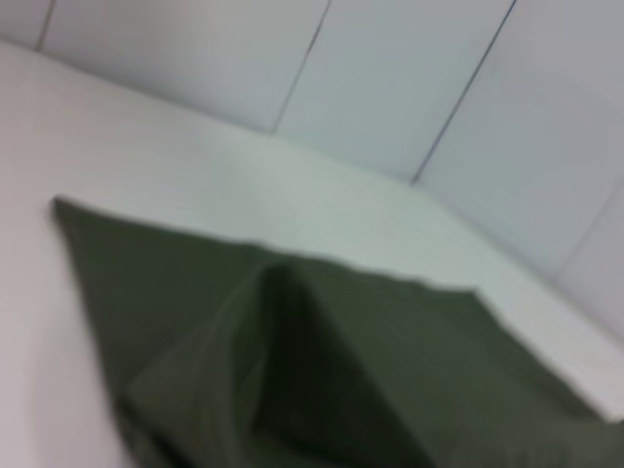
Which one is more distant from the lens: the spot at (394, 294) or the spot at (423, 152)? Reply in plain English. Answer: The more distant is the spot at (423, 152).
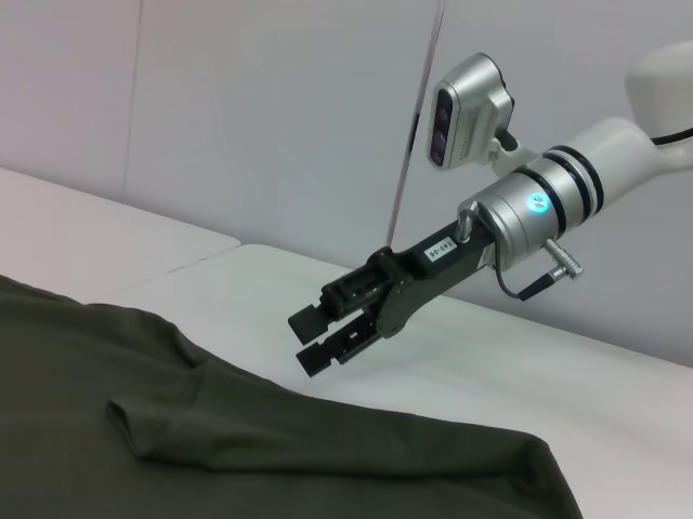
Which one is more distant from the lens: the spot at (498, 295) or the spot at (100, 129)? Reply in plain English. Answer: The more distant is the spot at (100, 129).
